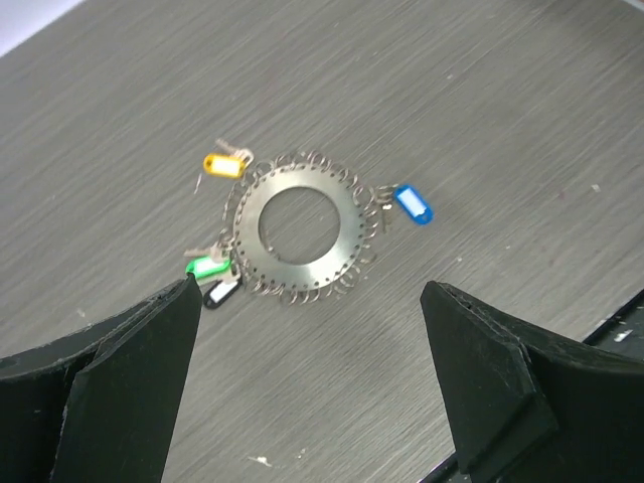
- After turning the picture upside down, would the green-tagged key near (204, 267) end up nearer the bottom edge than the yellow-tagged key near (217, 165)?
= no
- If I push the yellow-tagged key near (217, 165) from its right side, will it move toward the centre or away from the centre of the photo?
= away from the centre
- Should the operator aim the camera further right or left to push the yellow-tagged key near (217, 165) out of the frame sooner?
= right
